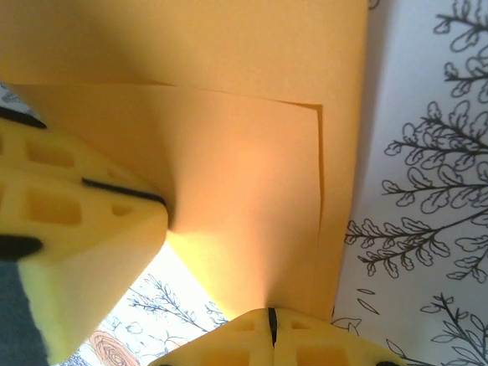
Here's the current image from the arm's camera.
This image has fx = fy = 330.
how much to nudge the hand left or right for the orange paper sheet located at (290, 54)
Right by 0.1 inches
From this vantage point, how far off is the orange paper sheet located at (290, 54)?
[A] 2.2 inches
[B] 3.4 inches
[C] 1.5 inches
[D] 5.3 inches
A
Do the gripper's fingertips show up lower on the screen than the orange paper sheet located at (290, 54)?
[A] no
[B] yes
B
